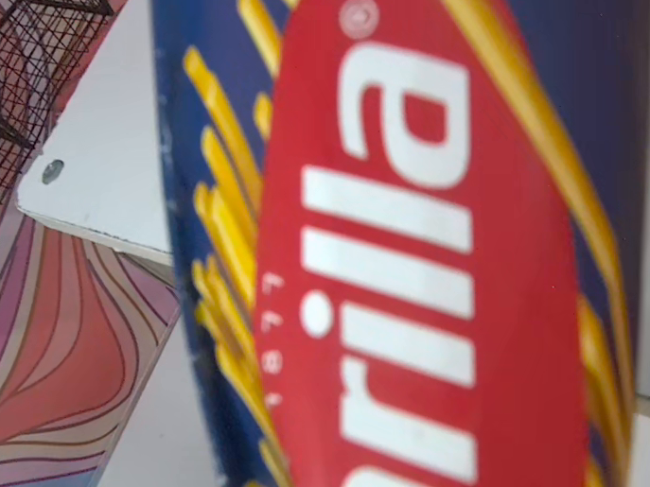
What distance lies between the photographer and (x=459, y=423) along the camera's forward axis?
0.05m

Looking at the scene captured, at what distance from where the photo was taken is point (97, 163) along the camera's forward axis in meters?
0.29

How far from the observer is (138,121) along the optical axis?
291mm

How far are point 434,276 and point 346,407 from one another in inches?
0.54

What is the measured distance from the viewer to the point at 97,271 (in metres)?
0.74

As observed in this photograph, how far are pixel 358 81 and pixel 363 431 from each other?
2.9 cm

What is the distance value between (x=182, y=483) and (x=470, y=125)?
651mm

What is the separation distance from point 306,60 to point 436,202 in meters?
0.02

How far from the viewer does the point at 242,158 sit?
0.06m

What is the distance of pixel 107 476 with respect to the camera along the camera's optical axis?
70.1 cm

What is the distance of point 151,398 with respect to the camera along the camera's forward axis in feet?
2.34

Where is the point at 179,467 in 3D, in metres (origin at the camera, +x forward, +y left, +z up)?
(0.654, 0.141, -0.212)

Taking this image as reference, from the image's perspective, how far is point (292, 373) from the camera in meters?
0.06

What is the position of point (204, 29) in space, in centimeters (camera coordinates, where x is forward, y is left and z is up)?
(6.5, 1.1, 1.9)

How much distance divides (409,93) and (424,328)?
1.9 centimetres

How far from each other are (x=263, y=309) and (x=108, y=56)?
299 mm

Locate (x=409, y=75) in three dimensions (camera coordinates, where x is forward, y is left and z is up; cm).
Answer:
(5.5, -0.8, 1.3)

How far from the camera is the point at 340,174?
5.7 centimetres
